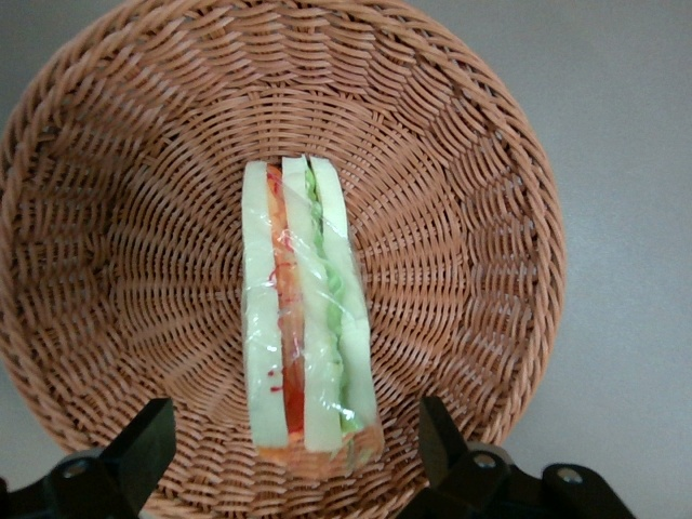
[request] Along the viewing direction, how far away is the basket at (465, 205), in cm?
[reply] 24 cm
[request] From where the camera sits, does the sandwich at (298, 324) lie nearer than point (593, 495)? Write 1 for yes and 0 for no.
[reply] 0
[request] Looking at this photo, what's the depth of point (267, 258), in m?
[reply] 0.18 m
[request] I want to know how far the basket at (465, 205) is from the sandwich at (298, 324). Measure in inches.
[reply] 5 in
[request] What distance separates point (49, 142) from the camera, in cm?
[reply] 20 cm
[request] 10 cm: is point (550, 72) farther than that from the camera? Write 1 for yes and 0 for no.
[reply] 1
